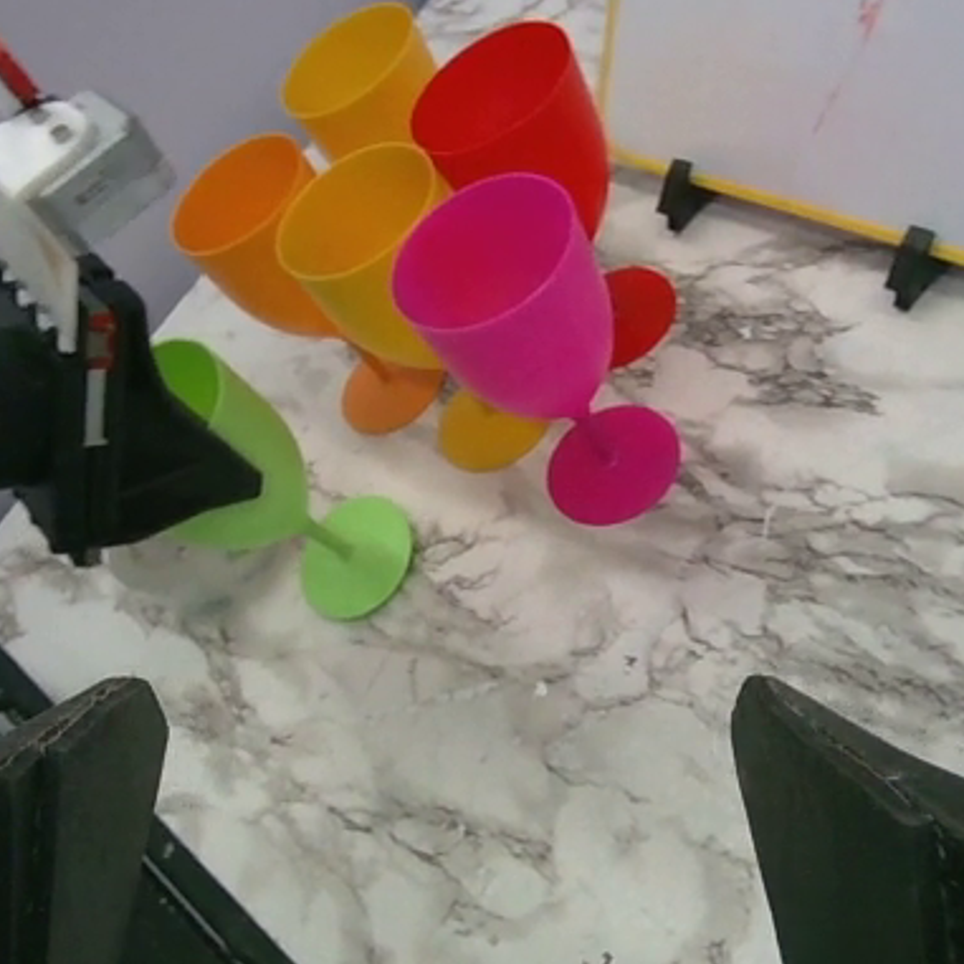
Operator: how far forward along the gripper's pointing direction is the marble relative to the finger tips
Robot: 145 mm
